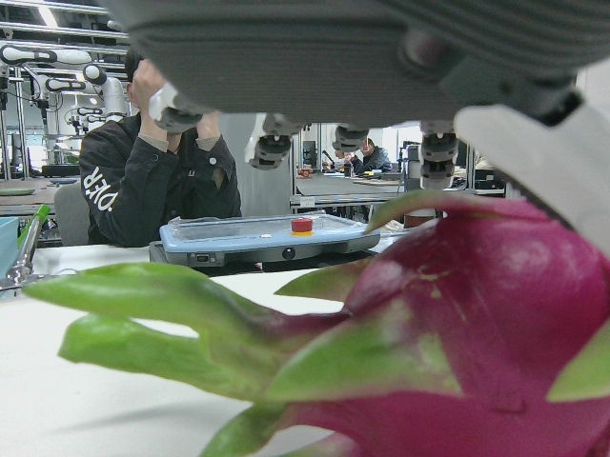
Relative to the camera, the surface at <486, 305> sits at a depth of 0.099 metres.
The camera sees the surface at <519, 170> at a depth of 0.083 metres.
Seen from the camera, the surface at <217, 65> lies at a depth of 0.081 metres.
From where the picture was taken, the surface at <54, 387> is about 0.242 metres away.
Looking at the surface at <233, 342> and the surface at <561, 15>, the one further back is the surface at <233, 342>.
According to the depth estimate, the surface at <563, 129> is 0.077 metres from the camera.
